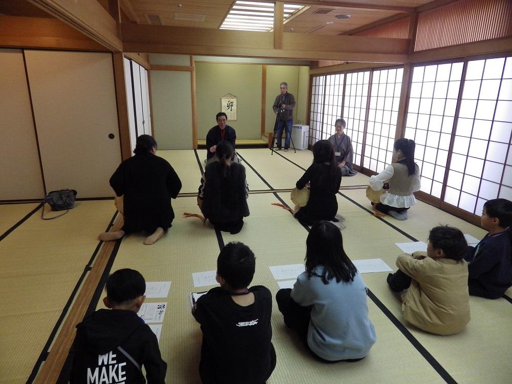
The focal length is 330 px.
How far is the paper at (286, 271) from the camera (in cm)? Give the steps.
Edges: (270, 272), (304, 269)
Actual size ≈ 27.4 cm
Apparent size = sqrt((304 - 270)^2 + (272 - 269)^2) = 34 px
Depth = focal length * actual size / apparent size = 330 * 27.4 / 34 = 265.9 cm
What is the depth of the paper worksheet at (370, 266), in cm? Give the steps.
Edges: (352, 261), (393, 270)
Actual size ≈ 35.0 cm
Apparent size = sqrt((393 - 352)^2 + (270 - 261)^2) = 42 px
Depth = focal length * actual size / apparent size = 330 * 35.0 / 42 = 275.0 cm
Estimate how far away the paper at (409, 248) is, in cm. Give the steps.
Edges: (397, 246), (427, 244)
Actual size ≈ 28.4 cm
Apparent size = sqrt((427 - 397)^2 + (246 - 244)^2) = 30 px
Depth = focal length * actual size / apparent size = 330 * 28.4 / 30 = 312.4 cm
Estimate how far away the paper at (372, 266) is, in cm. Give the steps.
Edges: (352, 261), (393, 270)
Actual size ≈ 35.0 cm
Apparent size = sqrt((393 - 352)^2 + (270 - 261)^2) = 42 px
Depth = focal length * actual size / apparent size = 330 * 35.0 / 42 = 275.0 cm
